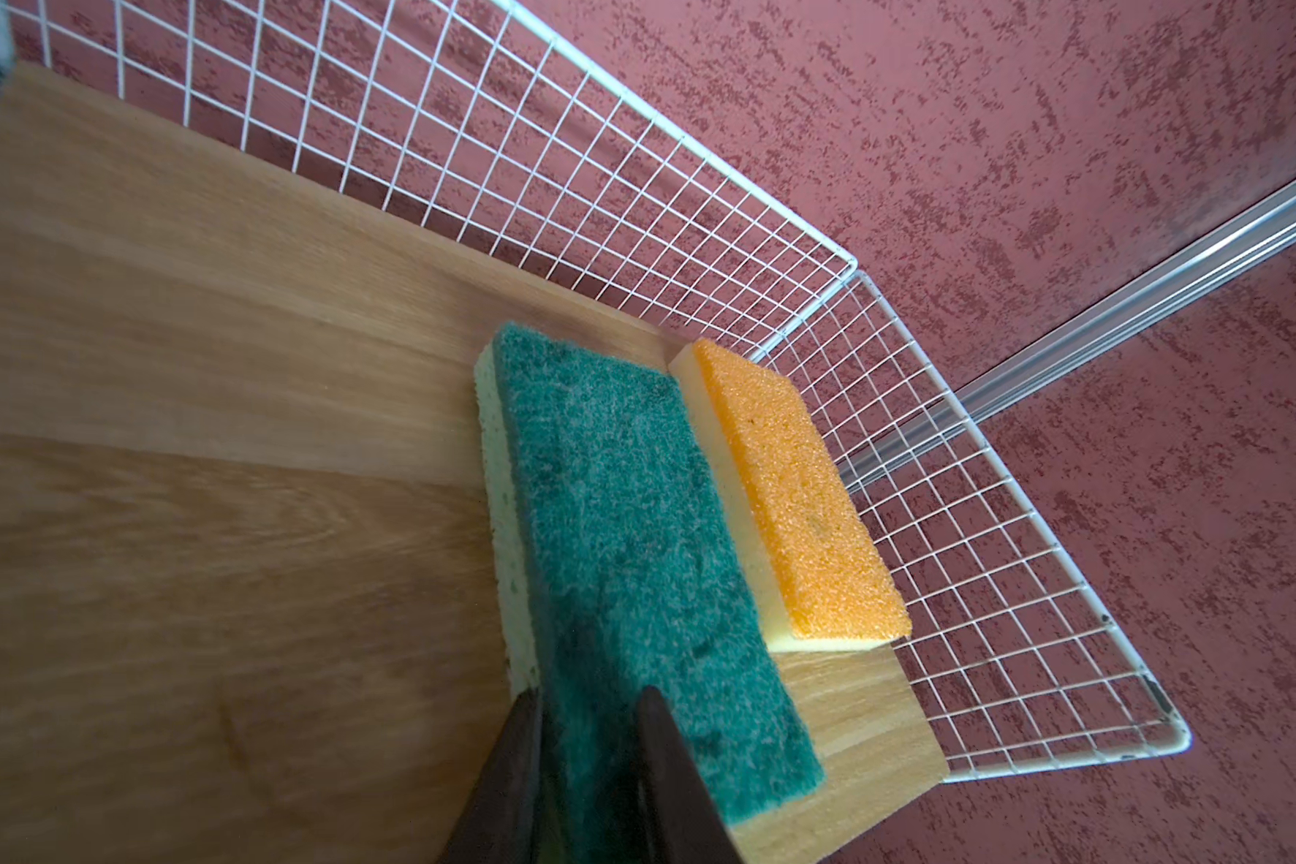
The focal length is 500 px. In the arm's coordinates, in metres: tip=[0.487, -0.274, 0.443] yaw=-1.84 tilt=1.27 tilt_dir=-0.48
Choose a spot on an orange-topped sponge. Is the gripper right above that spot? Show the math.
Orange-topped sponge: pixel (830, 604)
Spot straight below the gripper: (584, 720)
Gap right in the image ≈ 0.093 m
Gap up in the image ≈ 0.042 m
Image right, in the arm's axes = (cos(yaw), sin(yaw)) = (cos(-1.84), sin(-1.84)) = (-0.266, -0.964)
Image up, in the arm's axes = (-sin(yaw), cos(yaw)) = (0.964, -0.266)
Move = gap right × image right + gap up × image up = 0.093 × (-0.266, -0.964) + 0.042 × (0.964, -0.266) = (0.016, -0.101) m
Target = tip + move = (0.487, -0.274) + (0.016, -0.101) = (0.503, -0.375) m
Distance to move = √(0.016² + (-0.101)²) = 0.102 m
Lined up (within 0.02 m)? 0.102 ≥ 0.02, so no
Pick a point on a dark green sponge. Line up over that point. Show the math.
Dark green sponge: pixel (640, 604)
Spot straight below the gripper: (584, 720)
Gap right in the image ≈ 0.011 m
Gap up in the image ≈ 0.022 m
Image right, in the arm's axes = (cos(yaw), sin(yaw)) = (cos(-1.84), sin(-1.84)) = (-0.266, -0.964)
Image up, in the arm's axes = (-sin(yaw), cos(yaw)) = (0.964, -0.266)
Move = gap right × image right + gap up × image up = 0.011 × (-0.266, -0.964) + 0.022 × (0.964, -0.266) = (0.018, -0.016) m
Target = tip + move = (0.487, -0.274) + (0.018, -0.016) = (0.505, -0.290) m
Distance to move = √(0.018² + (-0.016)²) = 0.024 m
Lined up before moving (within 0.02 m)? 0.024 ≥ 0.02, so no
